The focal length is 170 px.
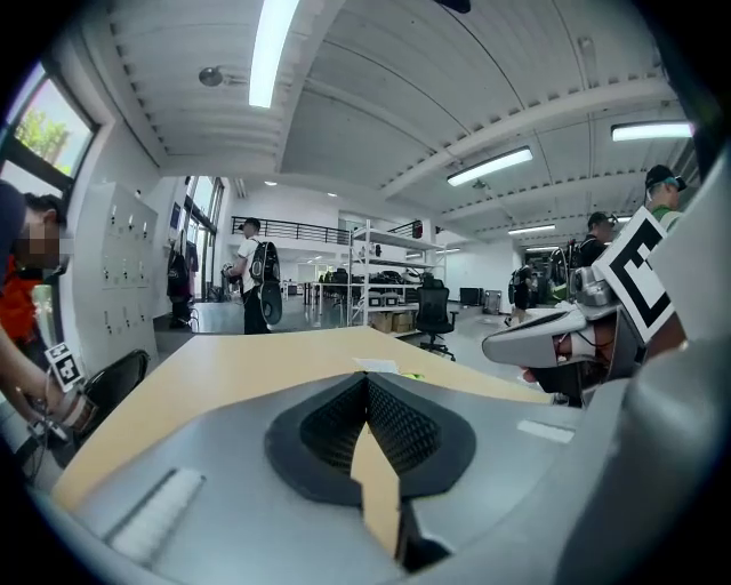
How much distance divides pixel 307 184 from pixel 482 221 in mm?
4249

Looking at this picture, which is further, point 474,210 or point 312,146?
point 474,210

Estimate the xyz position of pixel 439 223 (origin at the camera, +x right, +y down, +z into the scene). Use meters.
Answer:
(1.844, -1.646, 3.867)

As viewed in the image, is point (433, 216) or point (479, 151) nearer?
point (479, 151)

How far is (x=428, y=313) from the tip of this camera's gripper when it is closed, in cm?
249.5

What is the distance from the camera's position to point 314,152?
192.3cm

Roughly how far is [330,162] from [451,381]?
2.85 m

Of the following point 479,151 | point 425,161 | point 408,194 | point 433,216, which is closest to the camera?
point 479,151

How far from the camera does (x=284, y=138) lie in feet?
4.75

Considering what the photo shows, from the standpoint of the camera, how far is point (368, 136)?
5.469 feet

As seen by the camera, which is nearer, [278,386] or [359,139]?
[278,386]

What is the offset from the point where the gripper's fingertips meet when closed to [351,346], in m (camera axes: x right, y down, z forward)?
(-0.062, 0.194, 0.630)

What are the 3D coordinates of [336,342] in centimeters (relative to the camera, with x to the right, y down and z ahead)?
(-12.6, 24.0, 78.3)

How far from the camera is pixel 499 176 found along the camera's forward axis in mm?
2044

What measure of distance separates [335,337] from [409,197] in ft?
10.73

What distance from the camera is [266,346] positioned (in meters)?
0.66

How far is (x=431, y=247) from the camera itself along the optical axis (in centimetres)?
328.1

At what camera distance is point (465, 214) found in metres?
3.39

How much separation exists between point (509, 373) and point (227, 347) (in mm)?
2637

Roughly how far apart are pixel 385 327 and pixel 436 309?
84.8 centimetres

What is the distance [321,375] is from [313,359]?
0.12 m

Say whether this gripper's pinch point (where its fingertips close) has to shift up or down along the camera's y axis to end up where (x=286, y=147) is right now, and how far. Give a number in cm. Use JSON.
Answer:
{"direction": "up", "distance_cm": 190.7}

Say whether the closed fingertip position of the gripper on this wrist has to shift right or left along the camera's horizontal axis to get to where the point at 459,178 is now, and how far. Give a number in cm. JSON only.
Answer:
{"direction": "right", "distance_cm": 125.6}

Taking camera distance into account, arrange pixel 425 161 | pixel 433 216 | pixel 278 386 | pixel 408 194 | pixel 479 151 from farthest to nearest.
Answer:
pixel 433 216
pixel 408 194
pixel 425 161
pixel 479 151
pixel 278 386

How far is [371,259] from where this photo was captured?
8.387 feet

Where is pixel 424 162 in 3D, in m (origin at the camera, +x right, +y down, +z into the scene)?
(0.865, -1.822, 2.058)

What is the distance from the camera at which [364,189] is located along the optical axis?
283.5cm
